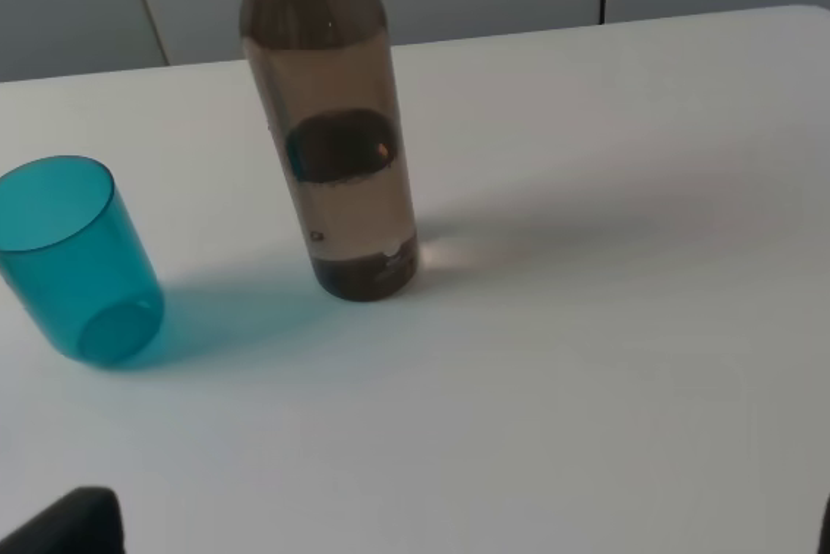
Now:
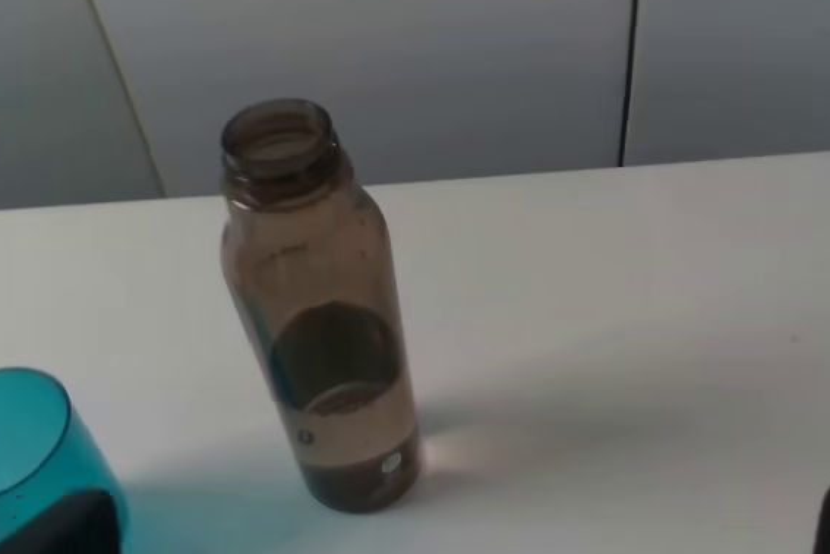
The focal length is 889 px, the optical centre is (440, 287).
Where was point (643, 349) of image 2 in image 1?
[620, 168]
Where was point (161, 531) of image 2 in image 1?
[190, 321]
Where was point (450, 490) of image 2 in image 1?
[446, 281]
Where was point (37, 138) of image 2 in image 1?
[52, 35]
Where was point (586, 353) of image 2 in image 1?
[568, 174]
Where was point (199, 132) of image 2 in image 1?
[205, 25]
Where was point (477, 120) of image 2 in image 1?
[467, 5]
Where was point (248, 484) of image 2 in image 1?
[265, 284]
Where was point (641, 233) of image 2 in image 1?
[619, 78]
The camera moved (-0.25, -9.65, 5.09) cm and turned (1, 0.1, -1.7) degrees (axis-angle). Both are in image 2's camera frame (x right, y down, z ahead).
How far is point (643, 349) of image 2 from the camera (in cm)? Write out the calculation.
Match in image 1: (620, 168)
Lens distortion: small
With the camera's turn undone = (620, 168) rotated by (-1, -0.1, 1.7) degrees = (621, 189)
Disparity in y = 189 − 349 = -160 px
Pixels from centre = 189 − 287 = -98 px
Depth = (focal length × move down − pixels from centre × move ahead) ÷ disparity = (889 × (-9.65) − (-98) × 5.09) ÷ (-160) = (-8578.85 − (-498.82)) ÷ (-160) = -8080.03 ÷ (-160) = 50.5 cm
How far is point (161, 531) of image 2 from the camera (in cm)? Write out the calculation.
Match in image 1: (190, 321)
Lens distortion: small
With the camera's turn undone = (190, 321) rotated by (-1, -0.1, 1.7) degrees = (187, 329)
Disparity in y = 329 − 531 = -202 px
Pixels from centre = 329 − 287 = 42 px
Depth = (focal length × move down − pixels from centre × move ahead) ÷ disparity = (889 × (-9.65) − 42 × 5.09) ÷ (-202) = (-8578.85 − 213.78) ÷ (-202) = -8792.63 ÷ (-202) = 43.5 cm
